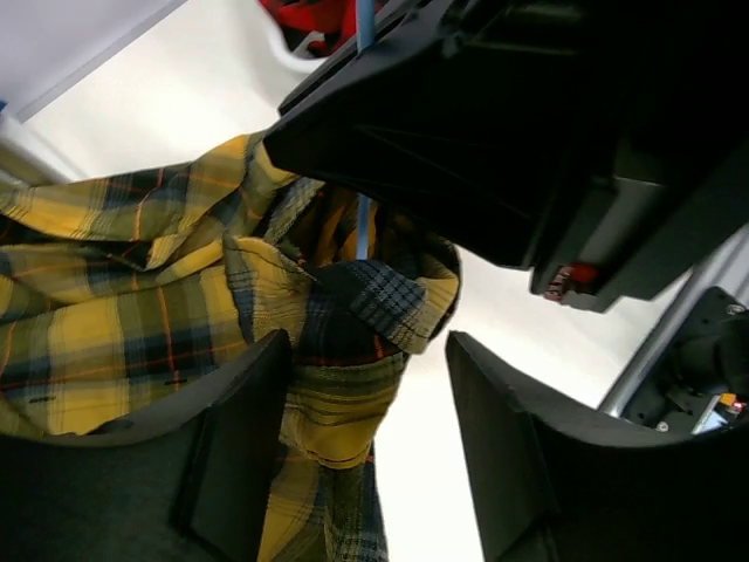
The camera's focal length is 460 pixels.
The approach depth from the fingertips to the yellow-and-black plaid shirt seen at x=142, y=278 is about 19.0 cm.
With the gripper as reference, the yellow-and-black plaid shirt sits to the left.
